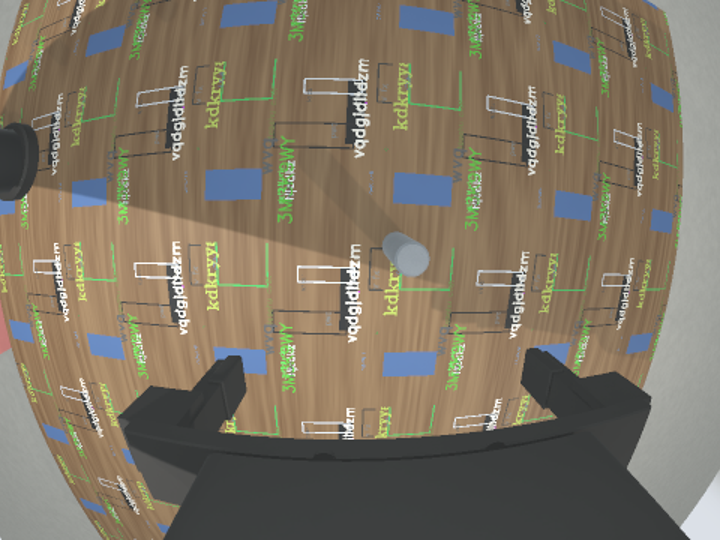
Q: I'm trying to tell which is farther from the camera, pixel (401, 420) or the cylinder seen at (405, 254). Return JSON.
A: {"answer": "pixel (401, 420)"}
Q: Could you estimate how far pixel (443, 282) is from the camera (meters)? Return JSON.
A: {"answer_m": 0.300}
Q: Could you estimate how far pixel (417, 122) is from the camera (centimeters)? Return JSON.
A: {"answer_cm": 26.9}
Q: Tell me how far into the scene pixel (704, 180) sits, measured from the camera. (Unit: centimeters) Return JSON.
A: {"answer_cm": 111.2}
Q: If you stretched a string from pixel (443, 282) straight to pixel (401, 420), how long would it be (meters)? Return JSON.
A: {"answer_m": 0.152}
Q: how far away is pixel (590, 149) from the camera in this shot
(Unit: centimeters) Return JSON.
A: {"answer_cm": 28.1}
